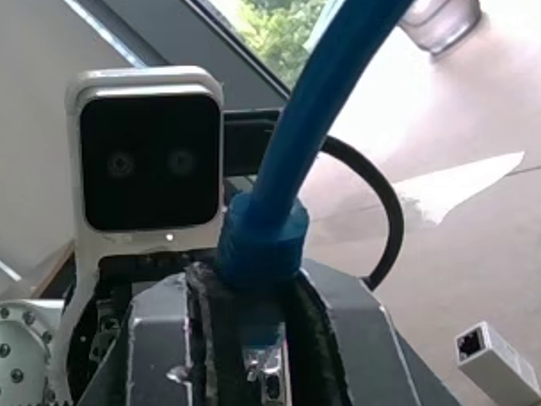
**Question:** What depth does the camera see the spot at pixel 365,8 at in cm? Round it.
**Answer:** 7

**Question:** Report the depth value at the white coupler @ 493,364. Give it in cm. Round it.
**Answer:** 31

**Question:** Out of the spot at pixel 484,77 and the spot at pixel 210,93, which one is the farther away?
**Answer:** spot at pixel 484,77

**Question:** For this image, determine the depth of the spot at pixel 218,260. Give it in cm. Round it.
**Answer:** 9

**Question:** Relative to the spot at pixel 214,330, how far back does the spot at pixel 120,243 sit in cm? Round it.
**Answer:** 14

